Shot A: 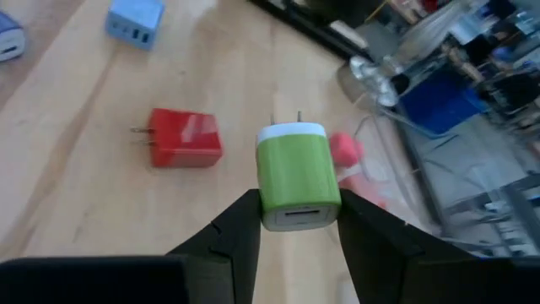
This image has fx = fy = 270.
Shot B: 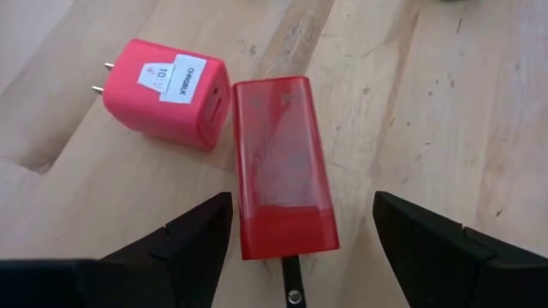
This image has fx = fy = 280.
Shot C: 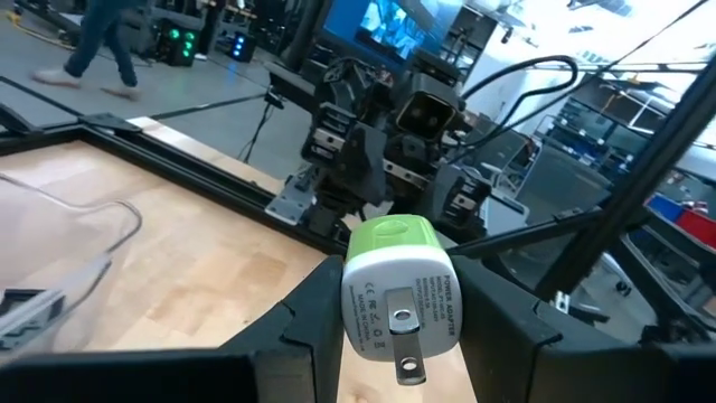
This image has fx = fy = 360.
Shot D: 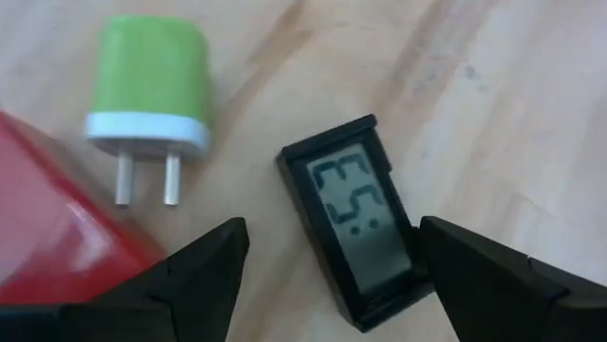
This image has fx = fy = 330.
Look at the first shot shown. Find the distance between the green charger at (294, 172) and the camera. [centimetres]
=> The photo places the green charger at (294, 172) at a depth of 9.4 cm.
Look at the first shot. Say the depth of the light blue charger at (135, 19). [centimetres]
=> From the lens, the light blue charger at (135, 19) is about 26.1 cm away.
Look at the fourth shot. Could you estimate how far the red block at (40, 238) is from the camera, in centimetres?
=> Along the camera's viewing axis, the red block at (40, 238) is 6.9 cm out.
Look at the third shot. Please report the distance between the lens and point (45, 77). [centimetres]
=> The photo places point (45, 77) at a depth of 257.9 cm.
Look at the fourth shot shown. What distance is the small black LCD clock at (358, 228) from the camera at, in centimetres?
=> The distance between the lens and the small black LCD clock at (358, 228) is 10.4 cm.
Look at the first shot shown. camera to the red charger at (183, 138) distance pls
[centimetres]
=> Relative to the camera, the red charger at (183, 138) sits at a depth of 22.5 cm.
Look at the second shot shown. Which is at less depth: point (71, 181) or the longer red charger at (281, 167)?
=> Between point (71, 181) and the longer red charger at (281, 167), the one more in the foreground is the longer red charger at (281, 167).
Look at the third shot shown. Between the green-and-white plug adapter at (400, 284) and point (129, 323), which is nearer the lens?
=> Out of point (129, 323) and the green-and-white plug adapter at (400, 284), closest to the camera is the green-and-white plug adapter at (400, 284).
